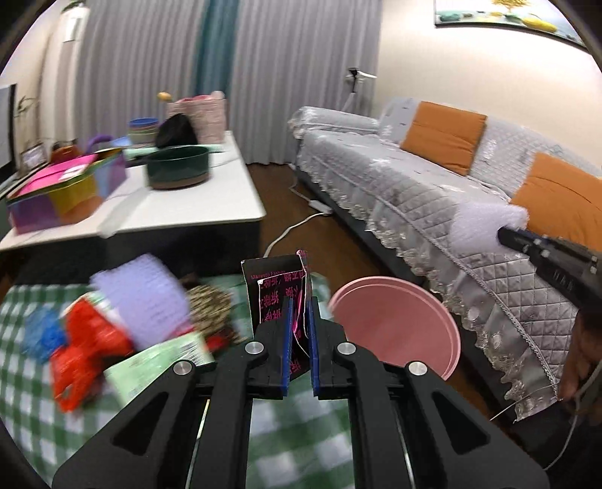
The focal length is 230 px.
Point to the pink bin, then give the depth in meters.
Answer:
(395, 324), 0.465 meters

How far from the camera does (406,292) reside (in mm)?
433

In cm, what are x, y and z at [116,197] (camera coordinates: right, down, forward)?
(-34.9, -9.1, 32.7)

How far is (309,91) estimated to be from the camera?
71.99 inches

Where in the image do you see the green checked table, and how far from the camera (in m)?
(301, 433), 0.171 m

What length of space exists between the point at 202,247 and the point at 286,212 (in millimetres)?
997

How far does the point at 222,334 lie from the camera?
0.793ft

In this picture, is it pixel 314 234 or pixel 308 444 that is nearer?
pixel 308 444

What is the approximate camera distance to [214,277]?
0.34 m

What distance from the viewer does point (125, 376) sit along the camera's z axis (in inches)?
5.91

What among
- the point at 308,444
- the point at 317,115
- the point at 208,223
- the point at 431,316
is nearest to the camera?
the point at 308,444

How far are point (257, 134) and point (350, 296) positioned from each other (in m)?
1.94

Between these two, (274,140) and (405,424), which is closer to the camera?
(405,424)

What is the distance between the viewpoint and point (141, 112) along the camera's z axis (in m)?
1.40

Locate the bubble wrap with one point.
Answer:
(482,222)

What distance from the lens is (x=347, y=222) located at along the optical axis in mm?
1105

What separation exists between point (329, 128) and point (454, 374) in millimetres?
1652

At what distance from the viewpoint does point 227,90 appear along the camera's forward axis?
1.60 m

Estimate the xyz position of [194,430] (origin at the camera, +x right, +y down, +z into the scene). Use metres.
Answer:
(-0.034, 0.059, 0.051)

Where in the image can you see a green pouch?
[158,365]

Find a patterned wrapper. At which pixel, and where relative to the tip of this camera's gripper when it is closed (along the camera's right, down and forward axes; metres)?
[209, 301], offset (-0.095, 0.023, 0.092)

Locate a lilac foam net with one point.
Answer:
(143,297)

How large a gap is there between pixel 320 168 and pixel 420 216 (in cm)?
78.7
